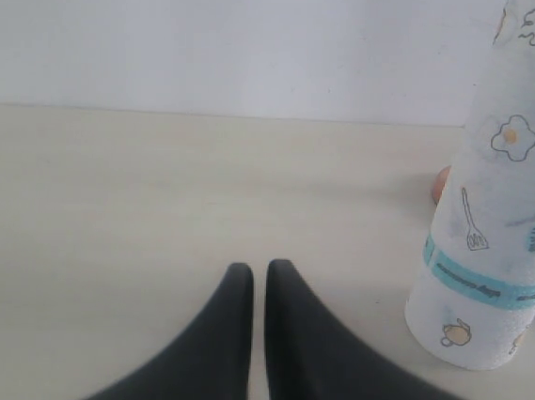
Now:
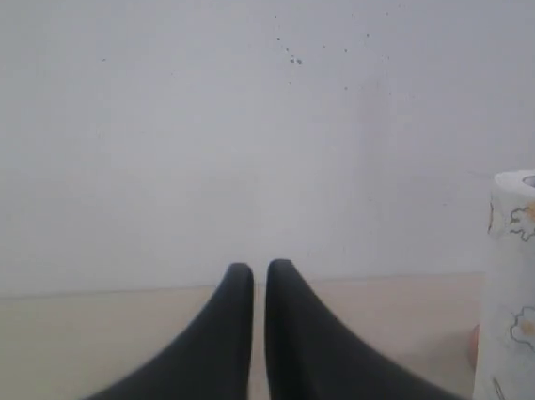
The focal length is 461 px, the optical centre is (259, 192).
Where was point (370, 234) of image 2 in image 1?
[359, 75]
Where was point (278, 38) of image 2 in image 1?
out of view
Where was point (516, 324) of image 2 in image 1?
[499, 133]
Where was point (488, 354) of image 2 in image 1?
[463, 165]
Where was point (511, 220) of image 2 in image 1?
[524, 23]
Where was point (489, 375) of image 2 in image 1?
[459, 185]
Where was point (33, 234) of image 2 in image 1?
[1, 35]
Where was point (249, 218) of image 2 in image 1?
[236, 44]
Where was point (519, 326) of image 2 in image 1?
[502, 135]
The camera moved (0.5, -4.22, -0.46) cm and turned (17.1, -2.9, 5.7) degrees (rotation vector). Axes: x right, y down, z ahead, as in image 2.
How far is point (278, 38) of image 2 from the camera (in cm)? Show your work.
Match in image 1: out of view, so can't triangulate
Depth by eye ≈ 60.1 cm
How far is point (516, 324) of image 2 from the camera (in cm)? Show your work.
Match in image 1: (499, 133)
Lens distortion: small
Without the rotation = (499, 133) rotated by (-17.1, 2.9, -5.7) degrees = (529, 246)
Parallax in y = 246 - 324 = -78 px
Pixels from centre = 246 - 192 = 54 px
Depth = (focal length · move down - pixels from centre · move ahead) / parallax = (461 · (-4.22) - 54 · (-0.46)) / (-78) = (-1945.42 - (-24.84)) / (-78) = -1920.58 / (-78) = 24.6 cm
